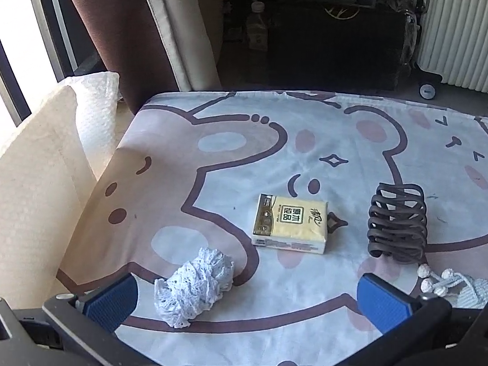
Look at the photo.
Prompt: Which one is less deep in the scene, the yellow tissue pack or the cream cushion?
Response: The cream cushion.

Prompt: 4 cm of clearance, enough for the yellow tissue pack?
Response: No.

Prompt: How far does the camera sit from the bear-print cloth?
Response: About 42.6 cm.

